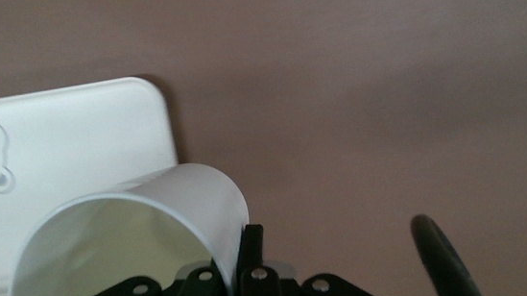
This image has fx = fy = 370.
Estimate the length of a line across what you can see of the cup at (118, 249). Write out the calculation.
Actual span ≈ 7.6 cm
Opposite edges: (21, 250), (238, 248)
Apparent span = √((238 - 21)² + (250 - 248)²) = 217 px
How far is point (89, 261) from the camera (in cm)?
16.6
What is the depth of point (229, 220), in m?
0.15
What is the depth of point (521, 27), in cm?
34.1
